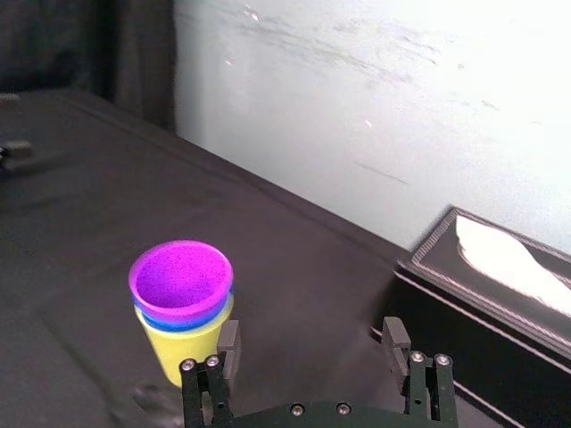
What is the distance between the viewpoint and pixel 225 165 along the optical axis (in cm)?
57.3

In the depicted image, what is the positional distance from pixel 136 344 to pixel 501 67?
595mm

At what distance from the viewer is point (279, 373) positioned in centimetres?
29.4

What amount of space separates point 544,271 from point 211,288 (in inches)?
9.93

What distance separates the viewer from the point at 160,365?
287mm

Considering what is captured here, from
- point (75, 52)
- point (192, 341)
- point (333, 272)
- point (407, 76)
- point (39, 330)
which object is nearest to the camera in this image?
point (192, 341)

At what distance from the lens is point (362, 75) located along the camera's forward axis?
2.136 ft

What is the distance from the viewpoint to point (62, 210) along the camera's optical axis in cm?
43.6

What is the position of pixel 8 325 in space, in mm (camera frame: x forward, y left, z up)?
(301, 243, -92)

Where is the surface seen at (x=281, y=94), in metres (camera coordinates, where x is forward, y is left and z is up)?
(0.789, 0.017, 0.283)

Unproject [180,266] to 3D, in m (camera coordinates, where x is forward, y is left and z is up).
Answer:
(0.257, 0.079, -0.034)

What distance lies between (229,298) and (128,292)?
0.497 feet

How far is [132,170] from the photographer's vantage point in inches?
20.90

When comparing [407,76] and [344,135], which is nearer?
[407,76]

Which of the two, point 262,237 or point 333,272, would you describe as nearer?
point 333,272

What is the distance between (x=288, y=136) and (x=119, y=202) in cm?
46.0

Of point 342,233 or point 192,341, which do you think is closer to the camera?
point 192,341

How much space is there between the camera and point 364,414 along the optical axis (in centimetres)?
11.9

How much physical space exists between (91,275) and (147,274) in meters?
0.159

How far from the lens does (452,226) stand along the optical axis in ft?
1.068

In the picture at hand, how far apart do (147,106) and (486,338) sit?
911 millimetres

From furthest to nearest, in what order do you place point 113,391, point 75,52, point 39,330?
1. point 75,52
2. point 39,330
3. point 113,391

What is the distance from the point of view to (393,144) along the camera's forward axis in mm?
669
